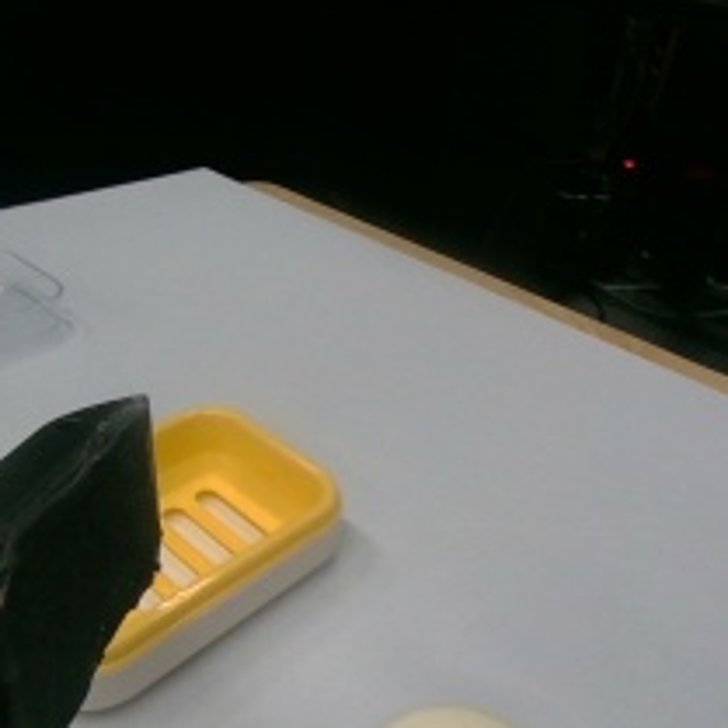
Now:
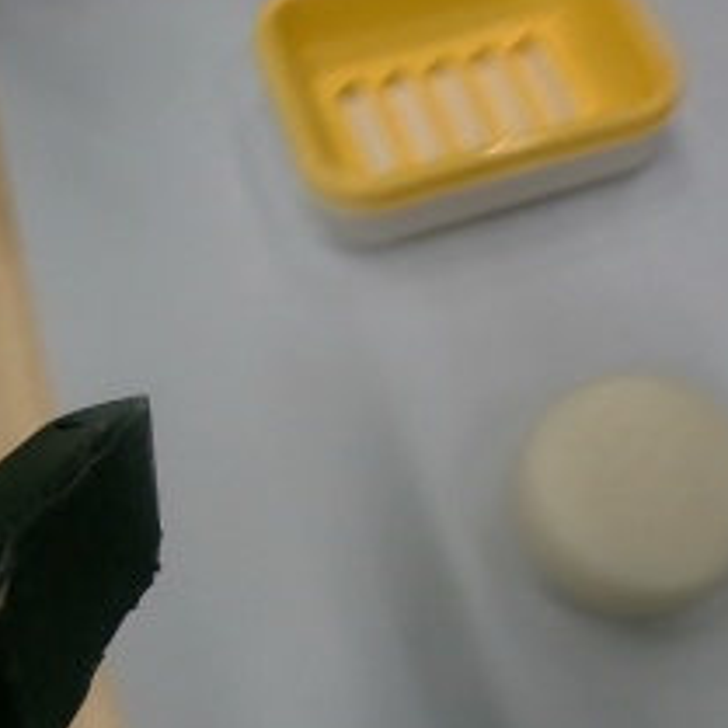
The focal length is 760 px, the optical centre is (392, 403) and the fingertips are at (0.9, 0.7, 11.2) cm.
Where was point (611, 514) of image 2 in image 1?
out of view
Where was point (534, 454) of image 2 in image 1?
out of view
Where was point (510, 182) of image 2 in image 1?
[231, 602]
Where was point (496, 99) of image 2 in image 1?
[194, 545]
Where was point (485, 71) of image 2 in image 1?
[177, 528]
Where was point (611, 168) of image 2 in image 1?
[311, 565]
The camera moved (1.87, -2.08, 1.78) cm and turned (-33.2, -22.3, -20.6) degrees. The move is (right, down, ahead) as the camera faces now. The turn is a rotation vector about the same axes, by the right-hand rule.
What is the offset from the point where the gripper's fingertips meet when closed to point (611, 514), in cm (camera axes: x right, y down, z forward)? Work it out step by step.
In image 1: out of view, so can't triangulate
Depth by eye ≈ 19.5 cm
Right of the camera = (x - centre x) · depth / focal length = (611 - 392) · 19.5 / 760 = 5.6 cm
Down from the camera = (y - centre y) · depth / focal length = (514 - 403) · 19.5 / 760 = 2.8 cm
Offset = (right, down, depth) - fingertips = (5.6, 2.8, 19.5) - (0.9, 0.7, 11.2) = (4.7, 2.1, 8.3) cm
Between the fingers? no
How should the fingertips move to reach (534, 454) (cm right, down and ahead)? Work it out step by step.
In image 1: out of view, so can't triangulate
Depth by eye ≈ 20.4 cm
Right of the camera = (x - centre x) · depth / focal length = (534 - 392) · 20.4 / 760 = 3.8 cm
Down from the camera = (y - centre y) · depth / focal length = (454 - 403) · 20.4 / 760 = 1.4 cm
Offset = (right, down, depth) - fingertips = (3.8, 1.4, 20.4) - (0.9, 0.7, 11.2) = (2.9, 0.7, 9.2) cm
Between the fingers? no
